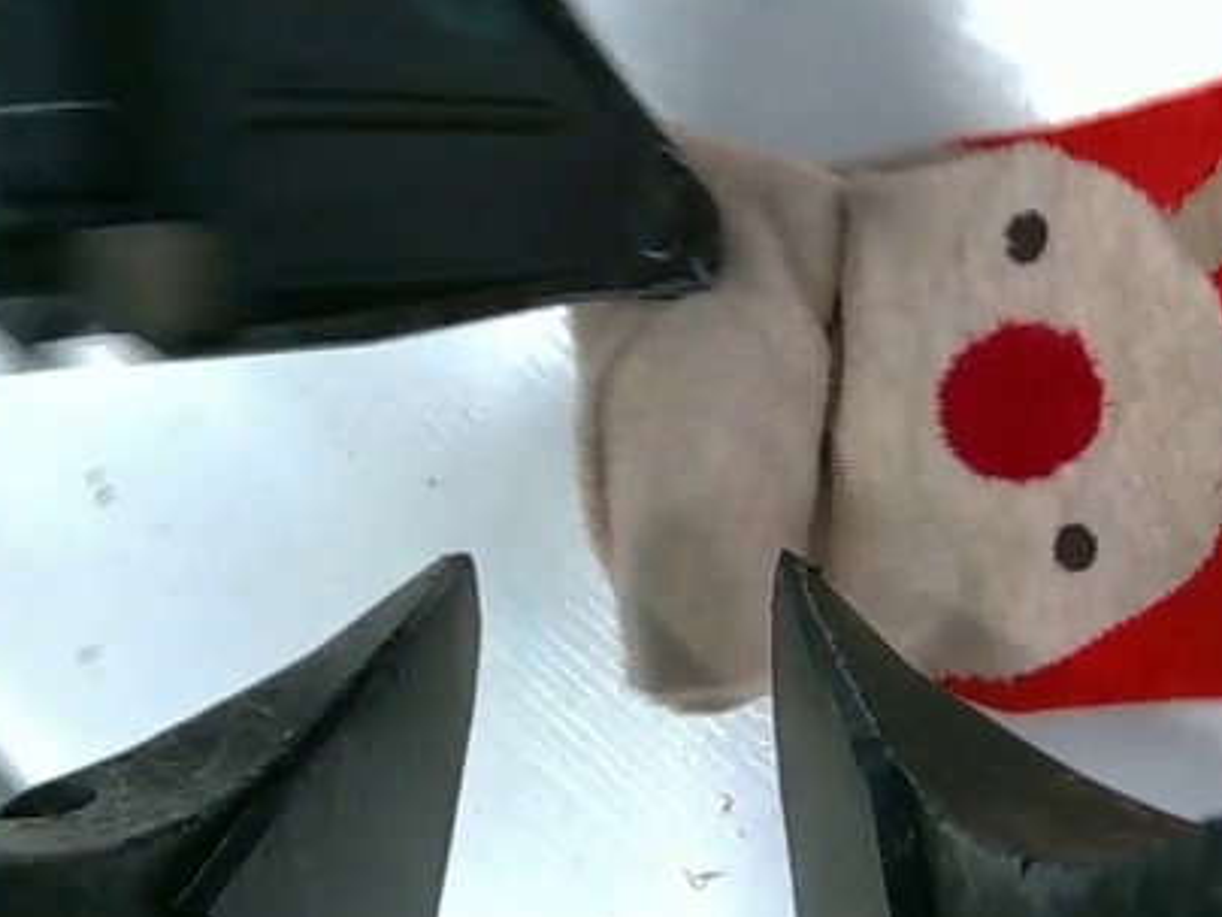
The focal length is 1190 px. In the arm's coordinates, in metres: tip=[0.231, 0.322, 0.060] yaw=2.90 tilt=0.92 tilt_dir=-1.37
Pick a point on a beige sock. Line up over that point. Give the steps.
Beige sock: pixel (703, 388)
Going straight down, the gripper lands at: (706, 565)
Error right in the image: about -0.001 m
Error up in the image: about 0.024 m
Image right, in the arm's axes = (cos(yaw), sin(yaw)) = (cos(2.90), sin(2.90)) = (-0.971, 0.239)
Image up, in the arm's axes = (-sin(yaw), cos(yaw)) = (-0.239, -0.971)
Move = error right * image right + error up * image up = -0.001 * (-0.971, 0.239) + 0.024 * (-0.239, -0.971) = (-0.005, -0.024) m
New position = tip + move = (0.231, 0.322) + (-0.005, -0.024) = (0.226, 0.298) m
Distance to move = sqrt((-0.005)^2 + (-0.024)^2) = 0.025 m
Lined up already (within 0.02 m)? 0.025 >= 0.02, so no
